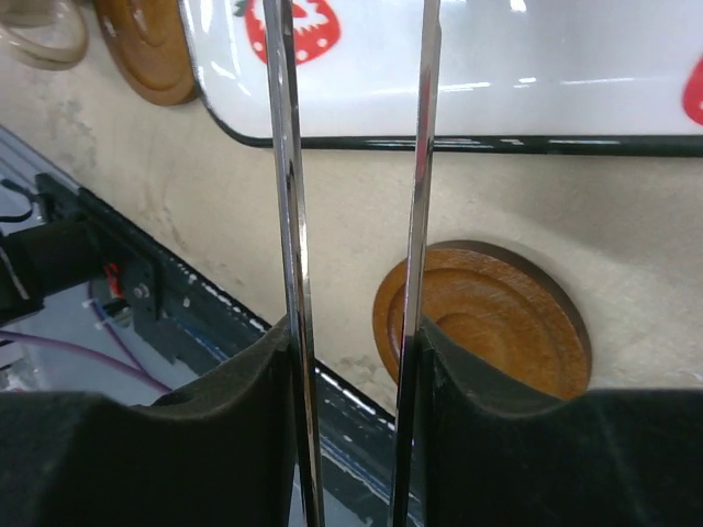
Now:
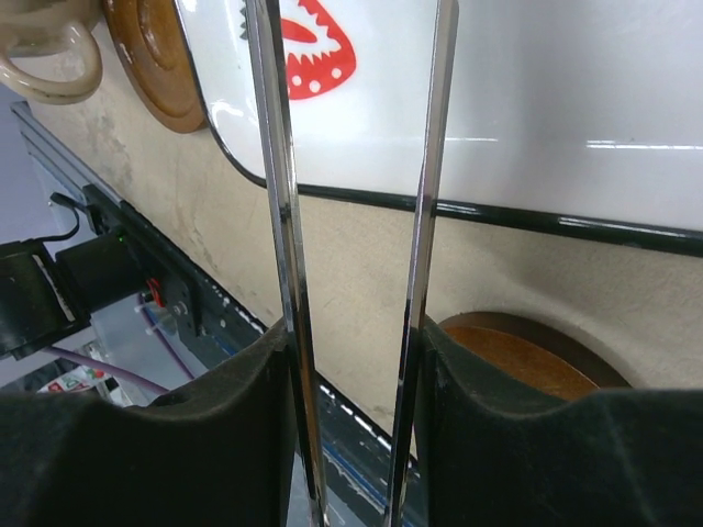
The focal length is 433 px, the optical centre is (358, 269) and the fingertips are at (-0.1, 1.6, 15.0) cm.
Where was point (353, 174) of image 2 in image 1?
[332, 124]
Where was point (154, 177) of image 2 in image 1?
[122, 158]
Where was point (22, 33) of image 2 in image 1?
[13, 3]
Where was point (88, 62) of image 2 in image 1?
[76, 35]
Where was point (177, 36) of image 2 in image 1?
[169, 15]
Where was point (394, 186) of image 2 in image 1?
[377, 129]
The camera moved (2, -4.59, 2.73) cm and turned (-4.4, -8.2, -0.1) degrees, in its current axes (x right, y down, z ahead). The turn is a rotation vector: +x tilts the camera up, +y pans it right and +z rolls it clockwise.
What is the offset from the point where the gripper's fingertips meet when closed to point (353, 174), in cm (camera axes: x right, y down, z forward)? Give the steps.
Same point in image 1: (332, 124)
Lens distortion: small
With the camera's turn undone = (332, 124) rotated by (4.4, 8.2, 0.1) degrees = (395, 86)
Shift in y = 86 - 174 = -88 px
Pixels from centre = 86 - 269 = -183 px
Depth = (focal length * move down - pixels from centre * move ahead) / shift = (433 * (-4.59) - (-183) * 2.73) / (-88) = (-1987.47 - (-499.59)) / (-88) = -1487.88 / (-88) = 16.9 cm
Right of the camera = (x - centre x) * depth / focal length = (353 - 358) * 16.9 / 433 = -0.2 cm
Down from the camera = (y - centre y) * depth / focal length = (174 - 269) * 16.9 / 433 = -3.7 cm
Offset = (right, down, depth) - fingertips = (-0.2, -3.7, 16.9) - (-0.1, 1.6, 15.0) = (-0.1, -5.3, 1.9) cm
Between the fingers? no
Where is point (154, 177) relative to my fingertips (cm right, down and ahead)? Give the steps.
Same point in image 1: (122, 158)
Lens distortion: small
With the camera's turn undone = (122, 158) rotated by (4.4, 8.2, 0.1) degrees = (193, 130)
Shift in y = 130 - 177 = -47 px
Pixels from centre = 130 - 269 = -139 px
Depth = (focal length * move down - pixels from centre * move ahead) / shift = (433 * (-4.59) - (-139) * 2.73) / (-47) = (-1987.47 - (-379.47)) / (-47) = -1608 / (-47) = 34.2 cm
Right of the camera ~ -16.4 cm
Down from the camera ~ -7.4 cm
Offset = (right, down, depth) - fingertips = (-16.4, -7.4, 34.2) - (-0.1, 1.6, 15.0) = (-16.3, -9.0, 19.2) cm
Between the fingers? no
